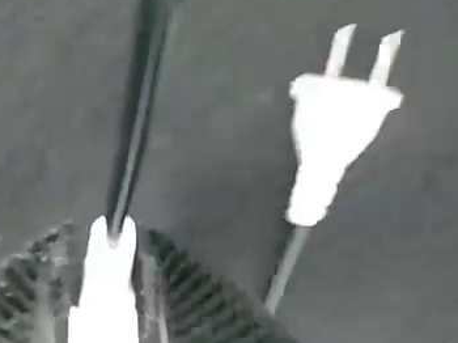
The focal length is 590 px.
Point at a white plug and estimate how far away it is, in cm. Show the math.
Pixel: (342, 111)
Edges: (290, 89), (369, 142)
Size in pixels = √((369 - 290)² + (142 - 89)²) = 95 px
Physical size ≈ 2.8 cm
Distance = focal length · physical size / size in pixels = 590 · 2.8 / 95 = 17.4 cm
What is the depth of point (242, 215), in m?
0.177
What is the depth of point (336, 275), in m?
0.185
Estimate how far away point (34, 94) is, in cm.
16.2
